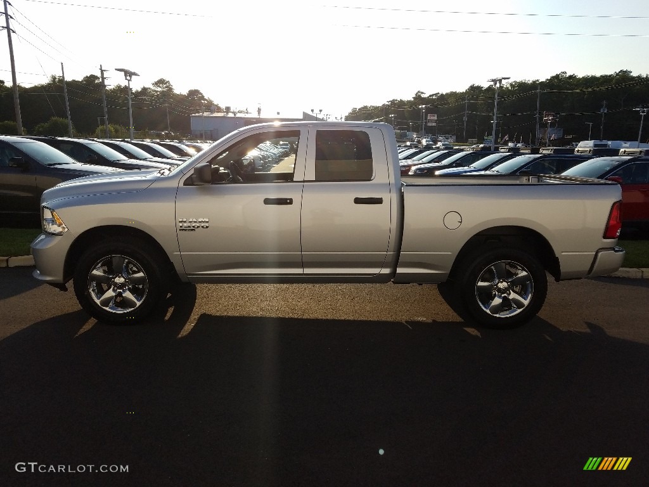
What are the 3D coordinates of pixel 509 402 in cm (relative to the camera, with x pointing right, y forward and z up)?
(140, 388, -121)

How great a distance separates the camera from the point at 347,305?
6.23 metres

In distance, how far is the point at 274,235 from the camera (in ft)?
17.0

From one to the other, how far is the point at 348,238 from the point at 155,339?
7.09 feet

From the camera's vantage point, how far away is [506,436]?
11.2 feet

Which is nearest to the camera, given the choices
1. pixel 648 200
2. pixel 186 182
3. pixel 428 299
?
pixel 186 182

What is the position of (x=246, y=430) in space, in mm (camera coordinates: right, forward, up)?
(-523, 3453, -1263)

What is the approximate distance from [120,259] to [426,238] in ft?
10.4

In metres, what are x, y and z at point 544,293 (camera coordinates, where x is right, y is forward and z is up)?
(2.28, 5.31, -0.52)

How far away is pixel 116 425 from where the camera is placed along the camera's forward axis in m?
3.49

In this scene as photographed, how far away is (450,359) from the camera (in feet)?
15.3

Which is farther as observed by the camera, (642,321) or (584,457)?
(642,321)

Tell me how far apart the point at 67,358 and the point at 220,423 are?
1898 mm

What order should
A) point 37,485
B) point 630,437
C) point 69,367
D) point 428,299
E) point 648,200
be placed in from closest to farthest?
point 37,485, point 630,437, point 69,367, point 428,299, point 648,200

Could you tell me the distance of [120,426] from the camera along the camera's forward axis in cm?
348

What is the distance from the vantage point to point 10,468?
3.02 m

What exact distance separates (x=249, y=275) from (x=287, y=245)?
1.71 ft

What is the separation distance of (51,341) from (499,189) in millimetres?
4651

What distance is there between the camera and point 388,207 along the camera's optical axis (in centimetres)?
513

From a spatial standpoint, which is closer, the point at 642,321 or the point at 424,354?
the point at 424,354

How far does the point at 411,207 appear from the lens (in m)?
5.12

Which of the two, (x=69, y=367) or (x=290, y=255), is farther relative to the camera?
(x=290, y=255)

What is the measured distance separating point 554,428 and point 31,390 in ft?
12.7
